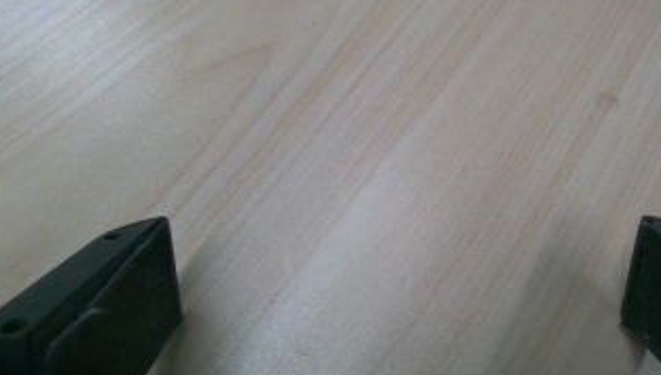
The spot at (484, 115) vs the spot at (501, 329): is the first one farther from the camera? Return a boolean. true
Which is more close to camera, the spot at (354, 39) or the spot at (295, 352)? the spot at (295, 352)
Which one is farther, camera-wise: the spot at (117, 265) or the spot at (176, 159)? the spot at (176, 159)
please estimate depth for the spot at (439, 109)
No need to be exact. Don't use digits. twelve centimetres
